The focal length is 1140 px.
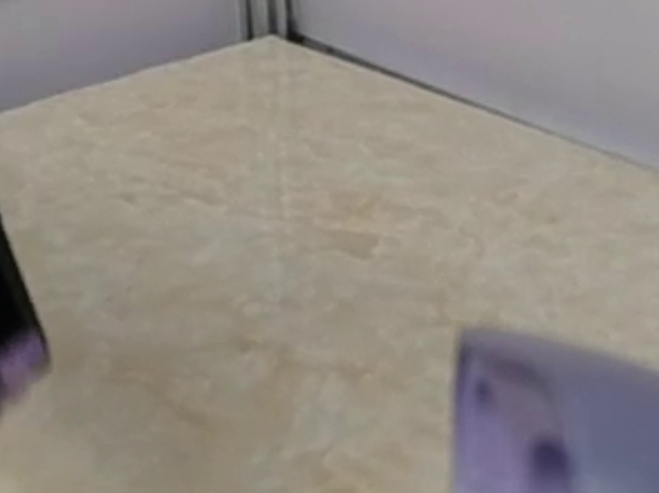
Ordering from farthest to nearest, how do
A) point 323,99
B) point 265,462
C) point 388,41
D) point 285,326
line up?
point 388,41 > point 323,99 > point 285,326 > point 265,462

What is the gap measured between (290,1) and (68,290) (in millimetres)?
481

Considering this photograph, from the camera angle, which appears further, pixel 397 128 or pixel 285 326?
pixel 397 128

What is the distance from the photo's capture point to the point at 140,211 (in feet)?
2.136

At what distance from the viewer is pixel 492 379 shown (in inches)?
3.80

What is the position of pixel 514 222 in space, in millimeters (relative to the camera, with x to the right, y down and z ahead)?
(101, -13, 620)

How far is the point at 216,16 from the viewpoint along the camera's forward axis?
0.972 metres

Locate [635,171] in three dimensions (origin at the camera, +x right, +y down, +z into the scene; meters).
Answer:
(0.183, -0.045, 0.673)

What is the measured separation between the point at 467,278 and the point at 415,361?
0.254 ft

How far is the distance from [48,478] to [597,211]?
0.341m

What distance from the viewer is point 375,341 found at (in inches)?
20.47

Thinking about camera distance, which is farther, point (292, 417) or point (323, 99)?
point (323, 99)

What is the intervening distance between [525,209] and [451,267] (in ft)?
0.267

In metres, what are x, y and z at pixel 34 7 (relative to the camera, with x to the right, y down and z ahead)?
(-0.226, -0.184, 0.855)

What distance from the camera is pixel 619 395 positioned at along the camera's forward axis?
7.7 centimetres

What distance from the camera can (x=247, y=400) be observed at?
481mm

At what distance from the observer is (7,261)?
0.865ft

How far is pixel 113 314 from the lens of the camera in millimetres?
549

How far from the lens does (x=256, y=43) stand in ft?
3.040

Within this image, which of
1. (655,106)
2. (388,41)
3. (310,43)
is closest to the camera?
(655,106)

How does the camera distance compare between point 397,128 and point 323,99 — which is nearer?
point 397,128

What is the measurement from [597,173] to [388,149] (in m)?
0.132
